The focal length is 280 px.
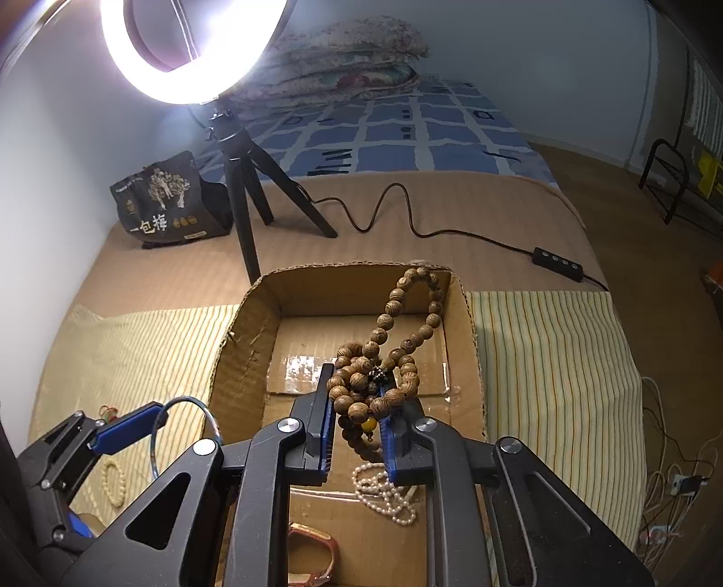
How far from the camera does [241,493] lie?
0.165 feet

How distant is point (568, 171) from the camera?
0.95m

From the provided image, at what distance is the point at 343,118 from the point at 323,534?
0.85 metres

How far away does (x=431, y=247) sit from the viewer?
1.000 feet

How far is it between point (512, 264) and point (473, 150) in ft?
1.08

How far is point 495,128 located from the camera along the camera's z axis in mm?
547

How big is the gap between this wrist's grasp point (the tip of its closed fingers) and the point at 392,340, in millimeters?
112

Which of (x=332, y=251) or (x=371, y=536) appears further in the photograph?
(x=332, y=251)

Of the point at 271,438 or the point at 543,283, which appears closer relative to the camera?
the point at 271,438

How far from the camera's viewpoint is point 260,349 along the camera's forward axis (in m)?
0.23

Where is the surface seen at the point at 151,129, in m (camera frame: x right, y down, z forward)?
(-0.605, -0.507, 0.537)

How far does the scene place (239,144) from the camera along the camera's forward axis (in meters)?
0.22

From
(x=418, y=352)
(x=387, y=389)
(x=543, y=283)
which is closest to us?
(x=387, y=389)

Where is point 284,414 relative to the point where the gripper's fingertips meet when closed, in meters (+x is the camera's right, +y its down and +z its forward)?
(-0.060, 0.058, 0.081)

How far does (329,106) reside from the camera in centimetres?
76.4

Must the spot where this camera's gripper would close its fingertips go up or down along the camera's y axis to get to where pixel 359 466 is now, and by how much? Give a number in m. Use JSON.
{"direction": "down", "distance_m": 0.086}

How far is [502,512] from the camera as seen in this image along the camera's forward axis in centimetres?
4.7

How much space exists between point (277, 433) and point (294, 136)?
73.3cm

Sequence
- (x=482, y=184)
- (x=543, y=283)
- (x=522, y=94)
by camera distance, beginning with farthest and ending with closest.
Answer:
(x=522, y=94)
(x=482, y=184)
(x=543, y=283)

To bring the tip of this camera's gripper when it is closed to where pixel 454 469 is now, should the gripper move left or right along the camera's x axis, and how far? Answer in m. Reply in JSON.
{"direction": "right", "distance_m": 0.024}

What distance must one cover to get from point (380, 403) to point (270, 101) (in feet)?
3.55

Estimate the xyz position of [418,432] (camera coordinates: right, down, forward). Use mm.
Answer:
(19, 39, 75)

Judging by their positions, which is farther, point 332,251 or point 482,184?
point 482,184

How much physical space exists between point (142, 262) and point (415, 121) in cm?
69.6

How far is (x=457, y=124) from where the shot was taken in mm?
566

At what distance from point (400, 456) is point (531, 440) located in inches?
6.73

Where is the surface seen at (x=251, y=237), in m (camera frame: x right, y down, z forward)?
(-0.112, -0.067, 0.279)
